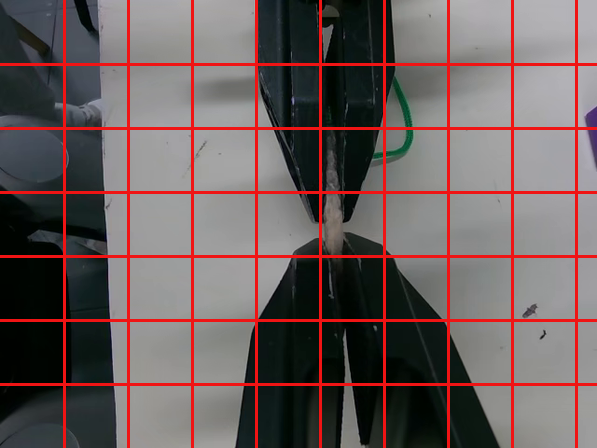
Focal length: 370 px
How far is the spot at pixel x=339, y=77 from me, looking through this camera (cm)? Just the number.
9.2

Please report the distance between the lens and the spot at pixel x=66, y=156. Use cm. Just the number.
31.1

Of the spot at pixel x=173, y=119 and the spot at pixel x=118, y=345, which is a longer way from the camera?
spot at pixel x=173, y=119

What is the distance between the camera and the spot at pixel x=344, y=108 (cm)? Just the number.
8.8

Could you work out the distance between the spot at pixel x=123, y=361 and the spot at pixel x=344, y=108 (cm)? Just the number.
12.4

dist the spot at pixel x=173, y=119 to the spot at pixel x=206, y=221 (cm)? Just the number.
5.4

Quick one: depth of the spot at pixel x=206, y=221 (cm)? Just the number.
15.6

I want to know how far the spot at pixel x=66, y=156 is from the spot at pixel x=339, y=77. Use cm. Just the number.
30.4

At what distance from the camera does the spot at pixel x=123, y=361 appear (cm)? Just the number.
13.9

